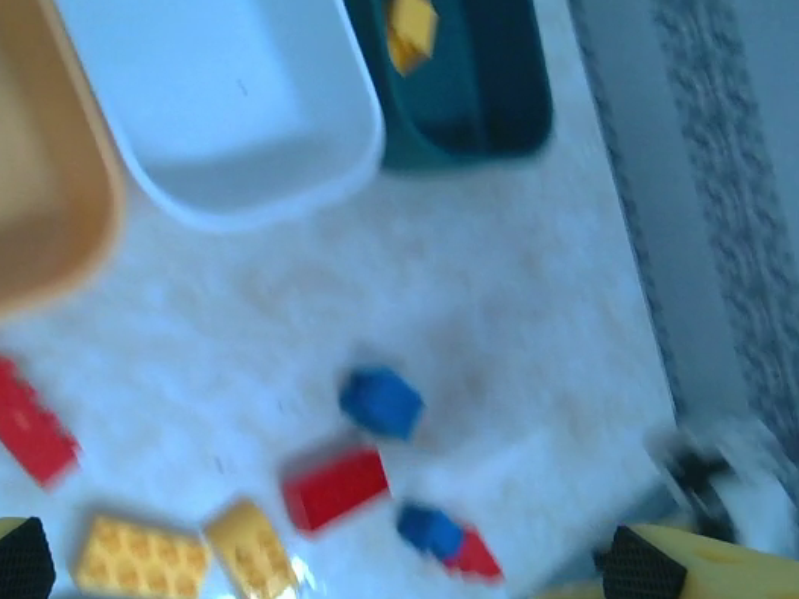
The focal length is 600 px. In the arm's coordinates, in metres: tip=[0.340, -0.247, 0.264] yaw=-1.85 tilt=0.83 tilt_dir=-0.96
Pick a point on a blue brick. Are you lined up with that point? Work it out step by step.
Blue brick: pixel (429, 529)
Going straight down, the gripper lands at: (55, 469)
Error right in the image ≈ 0.232 m
Error up in the image ≈ -0.046 m
Image right, in the arm's axes = (cos(yaw), sin(yaw)) = (cos(-1.85), sin(-1.85)) = (-0.276, -0.961)
Image up, in the arm's axes = (-sin(yaw), cos(yaw)) = (0.961, -0.276)
Move = error right * image right + error up * image up = 0.232 * (-0.276, -0.961) + (-0.046) * (0.961, -0.276) = (-0.108, -0.210) m
Goal = tip + move = (0.340, -0.247) + (-0.108, -0.210) = (0.232, -0.457) m
Length of the move = sqrt((-0.108)^2 + (-0.210)^2) = 0.236 m
Lined up (within 0.02 m)? 0.236 >= 0.02, so no
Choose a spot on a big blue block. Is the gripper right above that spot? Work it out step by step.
Big blue block: pixel (378, 400)
Going straight down, the gripper lands at: (55, 469)
Error right in the image ≈ 0.187 m
Error up in the image ≈ 0.037 m
Image right, in the arm's axes = (cos(yaw), sin(yaw)) = (cos(-1.85), sin(-1.85)) = (-0.276, -0.961)
Image up, in the arm's axes = (-sin(yaw), cos(yaw)) = (0.961, -0.276)
Move = error right * image right + error up * image up = 0.187 * (-0.276, -0.961) + 0.037 * (0.961, -0.276) = (-0.016, -0.190) m
Goal = tip + move = (0.340, -0.247) + (-0.016, -0.190) = (0.324, -0.437) m
Length of the move = sqrt((-0.016)^2 + (-0.190)^2) = 0.191 m
Lined up (within 0.02 m)? 0.191 >= 0.02, so no
